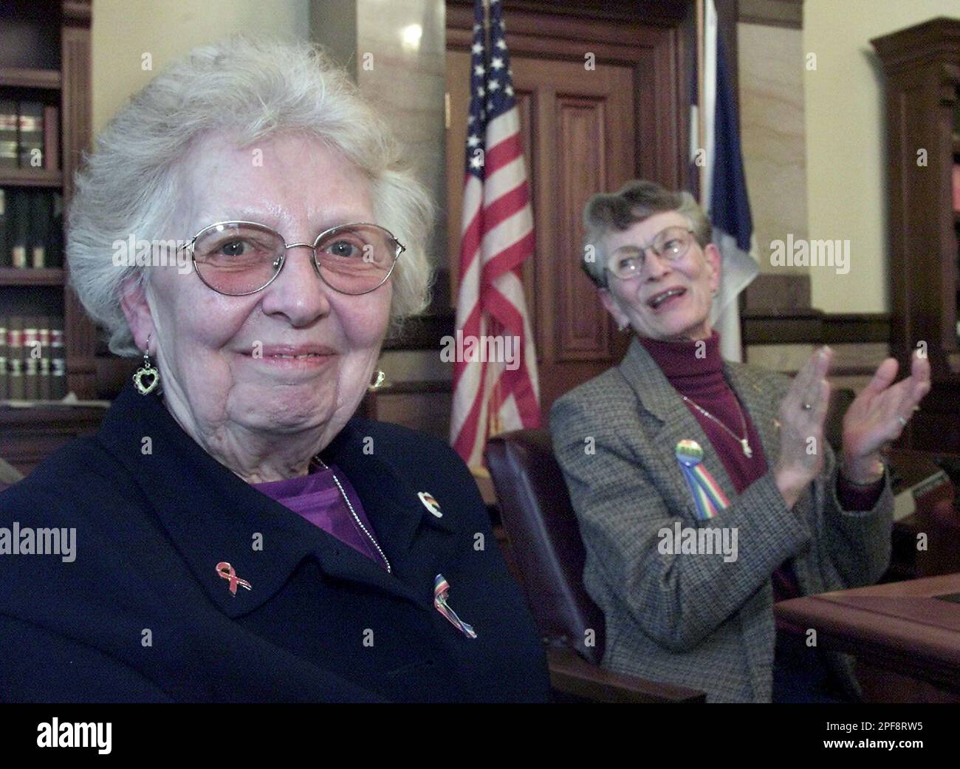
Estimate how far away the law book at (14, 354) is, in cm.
400.4
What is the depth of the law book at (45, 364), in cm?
404.3
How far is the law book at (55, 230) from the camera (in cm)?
405.5
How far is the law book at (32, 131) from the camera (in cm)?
402.3
